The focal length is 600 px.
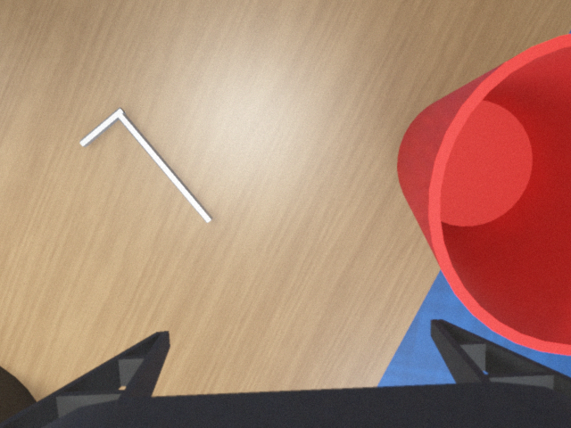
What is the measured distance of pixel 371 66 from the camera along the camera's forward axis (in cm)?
25.2

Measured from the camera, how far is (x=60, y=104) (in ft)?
0.829

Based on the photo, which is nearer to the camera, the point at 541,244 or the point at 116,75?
the point at 541,244

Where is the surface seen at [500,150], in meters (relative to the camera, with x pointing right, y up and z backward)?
(0.092, 0.027, -0.255)

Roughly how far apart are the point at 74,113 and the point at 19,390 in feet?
0.417

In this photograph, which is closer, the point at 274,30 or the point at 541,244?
the point at 541,244

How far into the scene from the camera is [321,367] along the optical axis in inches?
10.85

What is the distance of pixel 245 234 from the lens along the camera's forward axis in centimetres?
26.4

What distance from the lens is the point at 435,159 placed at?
154mm

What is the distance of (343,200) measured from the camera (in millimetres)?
262

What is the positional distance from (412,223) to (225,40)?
11.3 cm

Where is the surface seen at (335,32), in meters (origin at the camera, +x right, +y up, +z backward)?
(0.021, 0.076, -0.249)

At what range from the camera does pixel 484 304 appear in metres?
0.168

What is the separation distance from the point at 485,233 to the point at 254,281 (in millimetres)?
102

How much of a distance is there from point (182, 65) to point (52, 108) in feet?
0.191

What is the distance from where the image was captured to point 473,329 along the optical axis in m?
0.274

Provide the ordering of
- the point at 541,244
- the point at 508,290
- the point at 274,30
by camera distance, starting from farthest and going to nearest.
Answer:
the point at 274,30
the point at 541,244
the point at 508,290
